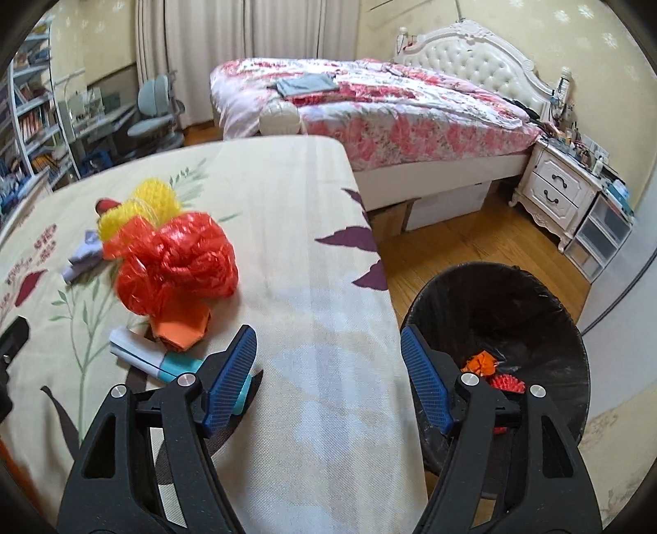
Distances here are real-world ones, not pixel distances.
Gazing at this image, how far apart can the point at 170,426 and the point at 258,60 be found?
220.0 centimetres

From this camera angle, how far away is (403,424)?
0.109 metres

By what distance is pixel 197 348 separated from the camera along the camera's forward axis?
12.4 centimetres

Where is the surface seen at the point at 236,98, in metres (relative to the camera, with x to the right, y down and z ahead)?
(-0.255, -0.457, 0.551)

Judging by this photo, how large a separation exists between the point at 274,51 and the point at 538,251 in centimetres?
299.5

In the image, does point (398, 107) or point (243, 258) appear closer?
point (243, 258)

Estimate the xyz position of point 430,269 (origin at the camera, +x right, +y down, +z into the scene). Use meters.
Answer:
(0.427, 0.016, 1.019)

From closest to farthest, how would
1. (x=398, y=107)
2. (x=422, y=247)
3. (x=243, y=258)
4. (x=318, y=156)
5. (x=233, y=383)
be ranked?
1. (x=233, y=383)
2. (x=243, y=258)
3. (x=318, y=156)
4. (x=398, y=107)
5. (x=422, y=247)

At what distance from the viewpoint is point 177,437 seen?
0.046 m

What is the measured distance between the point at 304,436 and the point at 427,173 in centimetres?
95.4

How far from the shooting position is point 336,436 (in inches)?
4.05

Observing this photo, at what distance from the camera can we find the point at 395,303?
90.0 centimetres

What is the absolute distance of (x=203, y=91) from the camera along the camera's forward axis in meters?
1.945

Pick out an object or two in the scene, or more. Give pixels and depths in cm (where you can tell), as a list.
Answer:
- orange crumpled scrap [483,364]: 26.3 cm
- black bag [513,300]: 27.9 cm
- white nightstand [559,193]
- red net [509,384]
- bunched orange-red plastic bag [177,263]: 11.2 cm

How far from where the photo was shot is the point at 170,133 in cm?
190.3

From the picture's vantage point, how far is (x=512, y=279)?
0.269 m

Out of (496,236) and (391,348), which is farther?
(496,236)

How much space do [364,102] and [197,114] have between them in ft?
8.047
